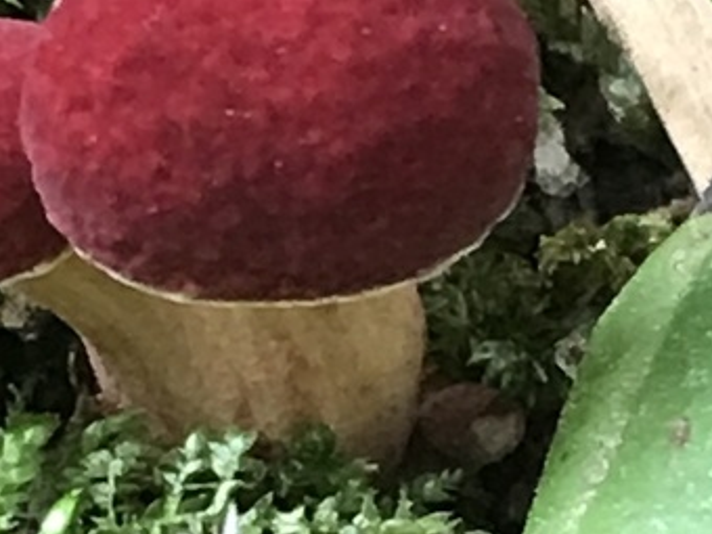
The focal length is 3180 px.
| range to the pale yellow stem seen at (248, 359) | 7.1 inches |
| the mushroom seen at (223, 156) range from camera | 6.1 inches |
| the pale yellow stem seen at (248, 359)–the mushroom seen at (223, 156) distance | 1.1 inches |
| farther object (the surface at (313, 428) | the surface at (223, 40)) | the surface at (313, 428) |
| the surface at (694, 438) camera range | 6.3 inches |
